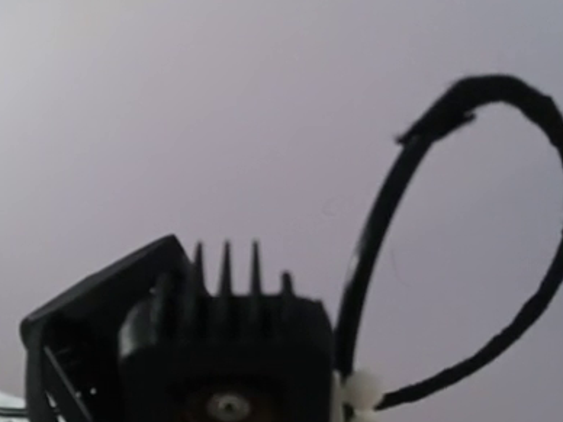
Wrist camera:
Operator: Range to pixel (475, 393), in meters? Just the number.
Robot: 0.676
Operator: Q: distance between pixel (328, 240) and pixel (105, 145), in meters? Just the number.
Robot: 0.215
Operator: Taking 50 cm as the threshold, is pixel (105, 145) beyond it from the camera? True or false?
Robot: true
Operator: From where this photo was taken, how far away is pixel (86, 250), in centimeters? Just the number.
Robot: 65.5
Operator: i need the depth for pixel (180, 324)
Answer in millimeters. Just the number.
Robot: 117
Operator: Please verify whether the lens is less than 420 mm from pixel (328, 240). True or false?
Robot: false
